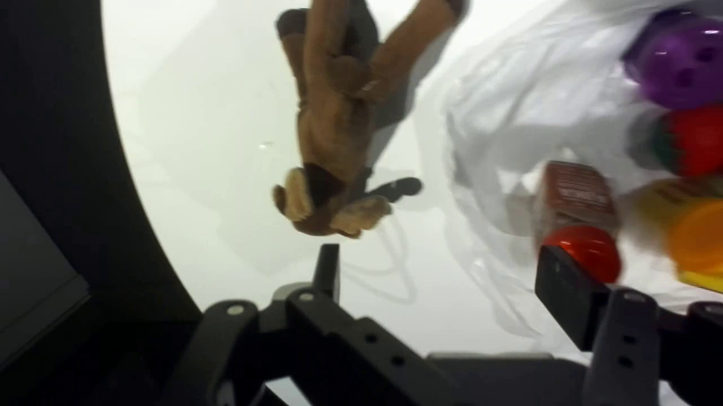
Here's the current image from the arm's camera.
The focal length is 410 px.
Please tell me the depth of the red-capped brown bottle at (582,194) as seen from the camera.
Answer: Depth: 0.269 metres.
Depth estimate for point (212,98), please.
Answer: Point (212,98) sits about 0.393 metres away.
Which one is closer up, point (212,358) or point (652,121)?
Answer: point (212,358)
